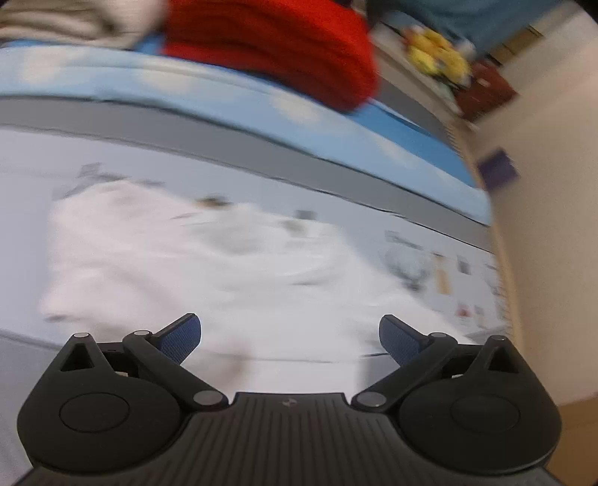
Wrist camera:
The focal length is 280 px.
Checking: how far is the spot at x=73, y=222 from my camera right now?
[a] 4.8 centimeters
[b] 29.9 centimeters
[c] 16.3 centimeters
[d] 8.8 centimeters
b
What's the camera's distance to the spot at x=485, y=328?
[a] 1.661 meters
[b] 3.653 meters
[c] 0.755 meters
c
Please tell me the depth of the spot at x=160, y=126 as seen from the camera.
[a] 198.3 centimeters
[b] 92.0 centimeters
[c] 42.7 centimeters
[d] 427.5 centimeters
c
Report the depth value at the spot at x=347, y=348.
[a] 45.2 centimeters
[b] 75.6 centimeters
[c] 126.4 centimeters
a
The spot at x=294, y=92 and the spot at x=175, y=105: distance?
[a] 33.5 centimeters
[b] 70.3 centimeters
a
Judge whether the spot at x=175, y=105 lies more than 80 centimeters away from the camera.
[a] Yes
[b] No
b
